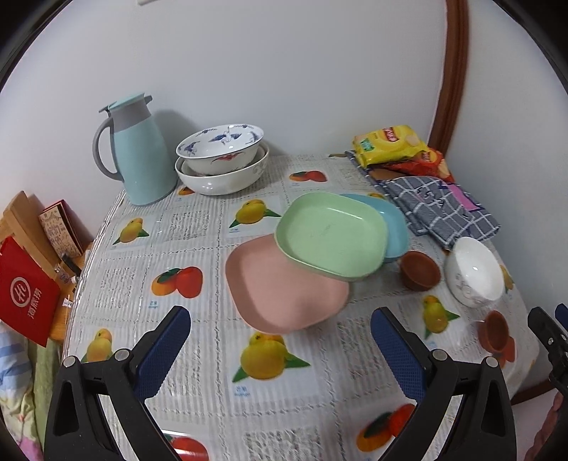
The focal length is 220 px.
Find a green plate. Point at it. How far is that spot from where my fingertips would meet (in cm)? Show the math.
Where the fingertips would meet: at (280, 303), depth ≈ 13.1 cm
Green plate: at (332, 235), depth ≈ 30.1 cm
Ahead = object depth − fingertip depth = 30.1 − 13.1 = 17.0 cm
Right of the fingertips ≈ 7.3 cm
Down from the fingertips ≈ -5.0 cm
Distance = √(ahead² + right² + down²) = √(17.0² + 7.3² + (-5.0)²) = 19.2 cm
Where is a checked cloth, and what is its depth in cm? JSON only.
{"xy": [440, 209], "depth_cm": 35.7}
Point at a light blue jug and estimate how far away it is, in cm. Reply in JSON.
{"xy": [137, 152], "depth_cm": 32.8}
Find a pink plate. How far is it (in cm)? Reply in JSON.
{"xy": [284, 294], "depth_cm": 27.4}
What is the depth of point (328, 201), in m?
0.325
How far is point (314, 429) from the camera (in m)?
0.167
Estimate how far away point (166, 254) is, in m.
0.321
